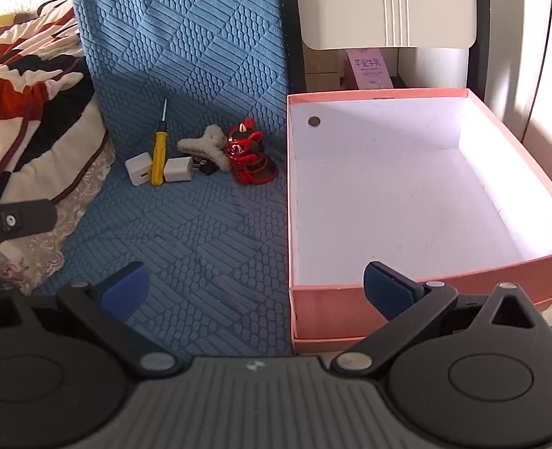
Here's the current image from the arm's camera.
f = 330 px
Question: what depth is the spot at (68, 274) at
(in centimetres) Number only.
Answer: 37.6

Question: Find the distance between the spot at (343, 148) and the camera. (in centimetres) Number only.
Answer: 48.6

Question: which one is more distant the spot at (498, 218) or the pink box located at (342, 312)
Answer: spot at (498, 218)

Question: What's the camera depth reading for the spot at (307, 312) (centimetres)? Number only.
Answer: 23.5

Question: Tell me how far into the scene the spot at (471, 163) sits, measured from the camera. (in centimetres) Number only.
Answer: 44.6

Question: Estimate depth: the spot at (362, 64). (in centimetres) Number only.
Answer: 114.9

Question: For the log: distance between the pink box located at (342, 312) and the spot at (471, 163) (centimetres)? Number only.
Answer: 36.1

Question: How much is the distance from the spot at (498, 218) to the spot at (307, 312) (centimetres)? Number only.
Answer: 31.4

